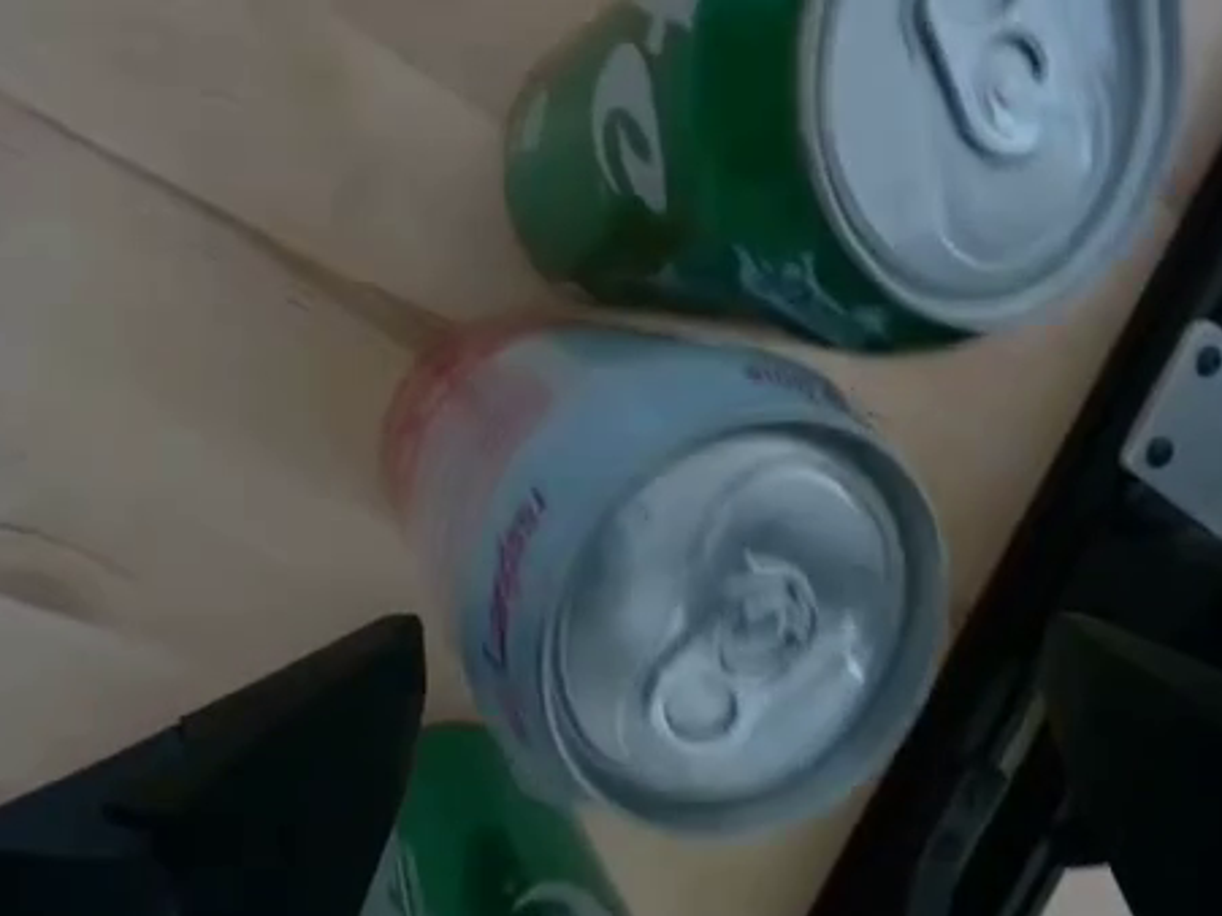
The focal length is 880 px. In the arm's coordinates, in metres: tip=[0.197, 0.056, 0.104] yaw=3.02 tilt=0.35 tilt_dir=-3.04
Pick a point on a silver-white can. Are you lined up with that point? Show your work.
Silver-white can: pixel (689, 611)
Going straight down, the gripper lands at: (723, 644)
Gap right in the picture: about -0.007 m
Gap up in the picture: about 0.008 m
Picture right, in the arm's axes = (cos(yaw), sin(yaw)) = (cos(3.02), sin(3.02)) = (-0.993, 0.121)
Picture up, in the arm's axes = (-sin(yaw), cos(yaw)) = (-0.121, -0.993)
Move = gap right * picture right + gap up * picture up = -0.007 * (-0.993, 0.121) + 0.008 * (-0.121, -0.993) = (0.006, -0.009) m
Goal = tip + move = (0.197, 0.056) + (0.006, -0.009) = (0.203, 0.047) m
Distance to move = sqrt(0.006^2 + (-0.009)^2) = 0.011 m
Lined up (within 0.02 m)? 0.011 < 0.02, so yes
